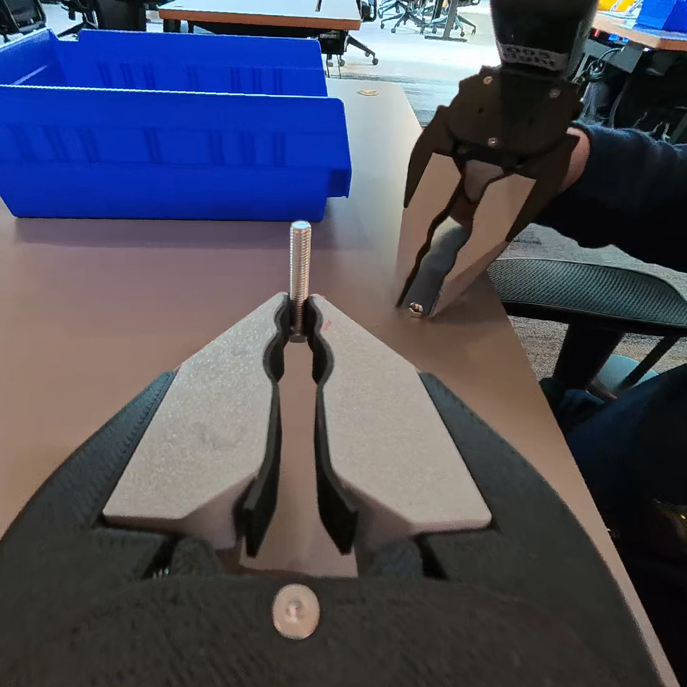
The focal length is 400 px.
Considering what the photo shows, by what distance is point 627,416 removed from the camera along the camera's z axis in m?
0.319

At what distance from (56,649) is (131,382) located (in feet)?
0.618

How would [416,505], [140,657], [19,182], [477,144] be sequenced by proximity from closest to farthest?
[140,657]
[416,505]
[477,144]
[19,182]

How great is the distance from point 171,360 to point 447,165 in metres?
0.216

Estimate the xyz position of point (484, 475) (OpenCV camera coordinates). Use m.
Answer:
(0.025, 0.023, 0.075)

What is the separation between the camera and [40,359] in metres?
0.212

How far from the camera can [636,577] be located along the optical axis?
0.806 ft

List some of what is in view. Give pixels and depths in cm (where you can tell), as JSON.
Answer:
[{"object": "nut", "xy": [415, 309], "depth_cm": 28.2}, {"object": "silver threaded bolt", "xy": [299, 265], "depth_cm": 12.2}, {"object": "mesh chair", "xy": [585, 291]}, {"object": "blue plastic bin", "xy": [144, 137], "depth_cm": 27.0}]

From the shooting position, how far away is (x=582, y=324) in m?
0.430

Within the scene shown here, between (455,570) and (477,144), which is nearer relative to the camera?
(455,570)

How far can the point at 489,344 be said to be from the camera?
0.267m

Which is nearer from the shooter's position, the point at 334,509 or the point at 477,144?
the point at 334,509

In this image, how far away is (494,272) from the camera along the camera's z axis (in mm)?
439

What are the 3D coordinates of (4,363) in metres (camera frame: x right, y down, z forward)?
(-0.194, 0.011, 0.208)

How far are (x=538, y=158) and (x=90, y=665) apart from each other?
0.298 metres

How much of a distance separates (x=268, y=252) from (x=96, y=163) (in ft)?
0.479

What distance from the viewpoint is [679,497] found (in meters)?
0.249

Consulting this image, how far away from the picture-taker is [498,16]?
19.6 cm
